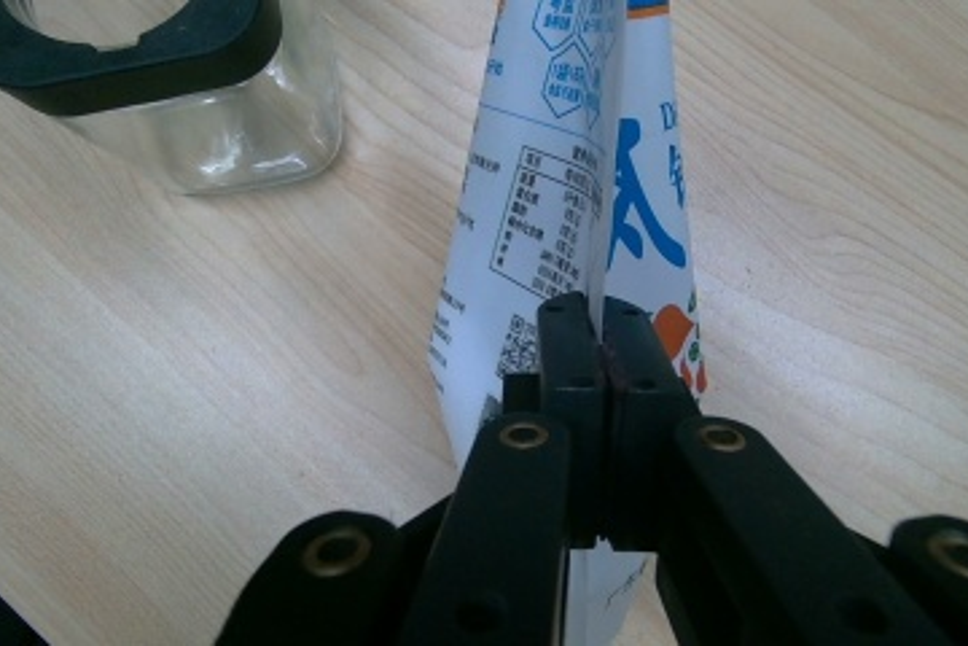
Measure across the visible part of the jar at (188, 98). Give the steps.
Physical span ≈ 9.9 cm
Edge pixels: (17, 98), (337, 98)
Span in the image = 337 − 17 = 320 px
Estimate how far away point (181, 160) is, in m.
0.205
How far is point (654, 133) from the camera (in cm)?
12.2
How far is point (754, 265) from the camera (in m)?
0.221
